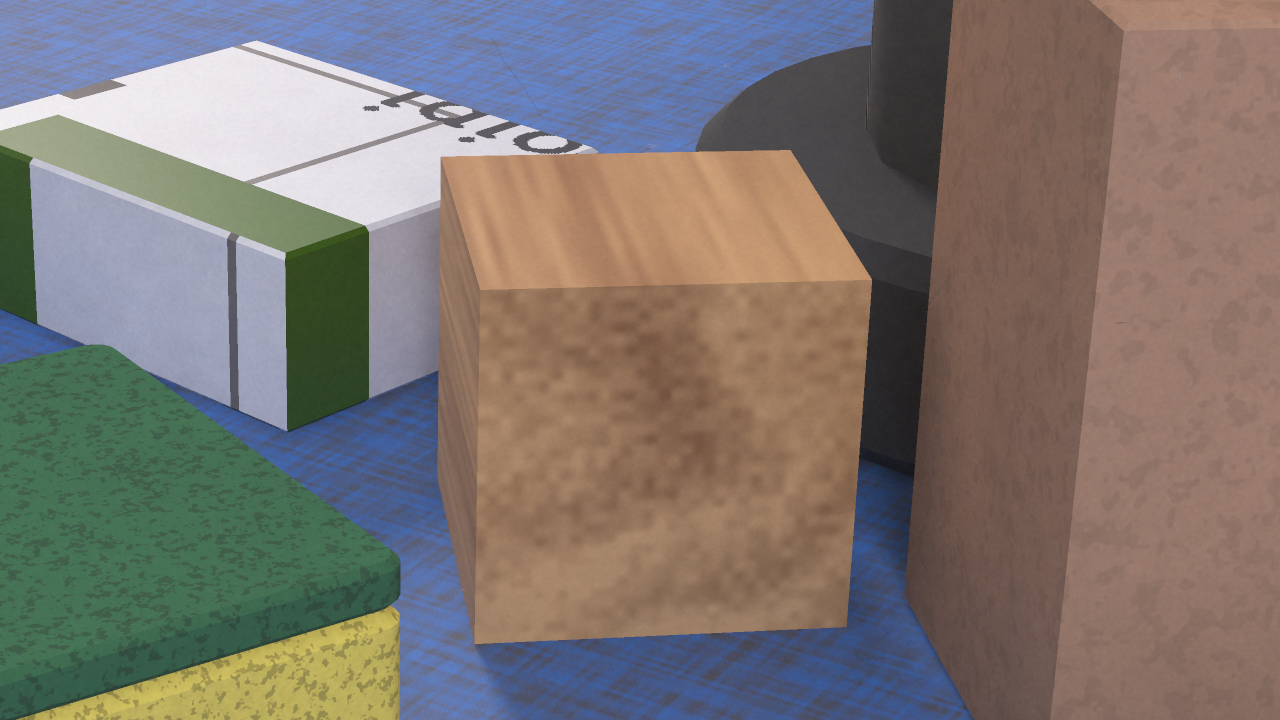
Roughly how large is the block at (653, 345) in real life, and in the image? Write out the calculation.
Physical size ≈ 6.9 cm
Endpoints: (650, 153), (659, 635)
Apparent size = √((659 - 650)² + (635 - 153)²) = 482 px
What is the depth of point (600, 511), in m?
0.374
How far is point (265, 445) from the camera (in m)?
0.432
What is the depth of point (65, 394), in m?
0.355
